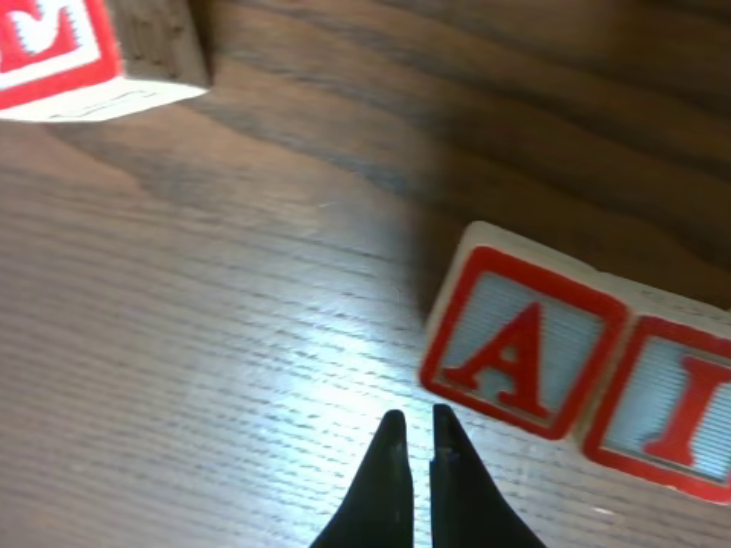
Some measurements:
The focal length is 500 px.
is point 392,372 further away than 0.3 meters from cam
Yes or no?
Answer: No
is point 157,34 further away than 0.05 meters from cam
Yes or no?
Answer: Yes
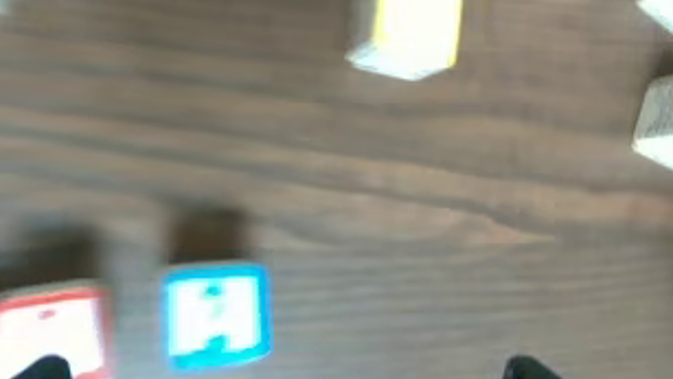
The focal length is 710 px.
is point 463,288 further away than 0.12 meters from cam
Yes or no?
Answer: Yes
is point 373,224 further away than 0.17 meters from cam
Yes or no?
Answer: Yes
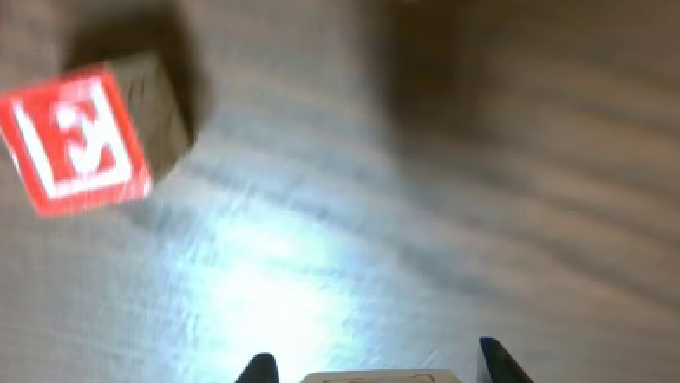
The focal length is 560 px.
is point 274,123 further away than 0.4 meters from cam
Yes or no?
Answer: No
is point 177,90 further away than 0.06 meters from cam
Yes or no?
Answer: Yes
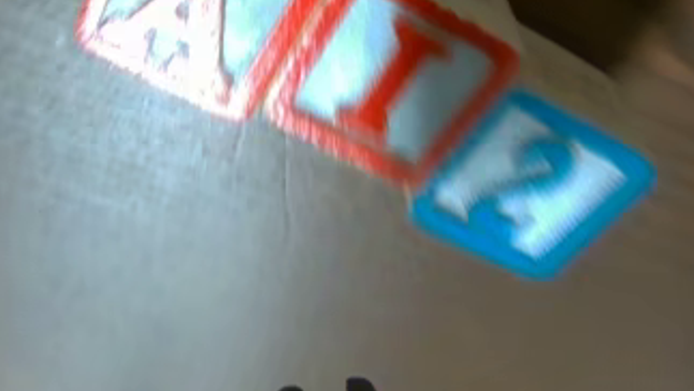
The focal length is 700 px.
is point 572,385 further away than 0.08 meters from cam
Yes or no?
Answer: Yes
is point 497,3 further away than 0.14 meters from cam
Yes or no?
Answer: No
